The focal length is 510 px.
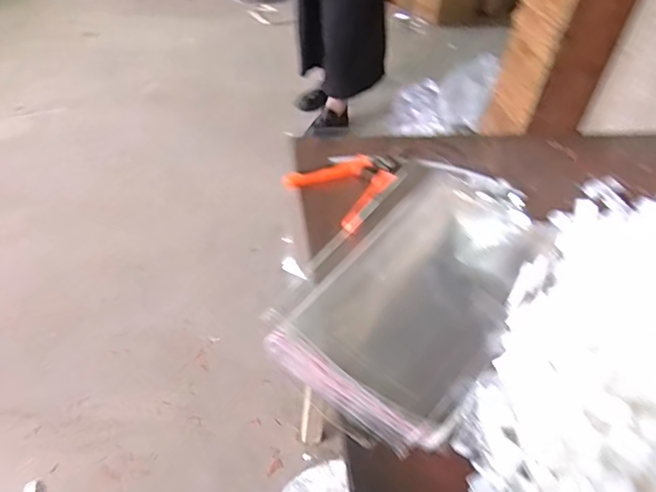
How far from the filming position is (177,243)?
1.583 m

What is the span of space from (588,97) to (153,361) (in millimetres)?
1358

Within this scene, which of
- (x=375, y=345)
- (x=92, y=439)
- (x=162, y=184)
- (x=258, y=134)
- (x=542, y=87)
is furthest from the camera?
(x=258, y=134)

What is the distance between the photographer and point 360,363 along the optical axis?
510mm

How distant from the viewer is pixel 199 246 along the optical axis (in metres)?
1.573

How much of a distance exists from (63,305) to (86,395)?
1.004 feet

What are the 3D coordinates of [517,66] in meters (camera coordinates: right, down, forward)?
(0.540, -0.512, 1.457)

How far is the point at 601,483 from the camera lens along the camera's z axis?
0.369 m

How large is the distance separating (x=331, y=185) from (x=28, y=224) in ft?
4.278

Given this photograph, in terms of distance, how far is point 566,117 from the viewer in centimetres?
144.1

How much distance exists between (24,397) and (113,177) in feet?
2.813

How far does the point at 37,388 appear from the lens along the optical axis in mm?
1228

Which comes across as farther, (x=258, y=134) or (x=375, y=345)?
(x=258, y=134)

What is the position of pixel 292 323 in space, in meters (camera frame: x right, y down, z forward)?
(-0.036, 0.079, 0.523)

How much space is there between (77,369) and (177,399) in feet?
0.885

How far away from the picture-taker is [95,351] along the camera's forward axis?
1310 millimetres

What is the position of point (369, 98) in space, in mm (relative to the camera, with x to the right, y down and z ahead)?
(168, -600, 2083)

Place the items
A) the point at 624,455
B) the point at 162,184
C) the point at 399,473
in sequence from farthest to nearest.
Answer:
1. the point at 162,184
2. the point at 399,473
3. the point at 624,455

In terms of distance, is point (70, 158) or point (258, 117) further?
point (258, 117)

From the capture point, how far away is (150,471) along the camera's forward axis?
1.112 meters

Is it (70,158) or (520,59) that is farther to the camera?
(70,158)

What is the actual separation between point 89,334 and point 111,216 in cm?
47.5

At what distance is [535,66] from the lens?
1381 mm
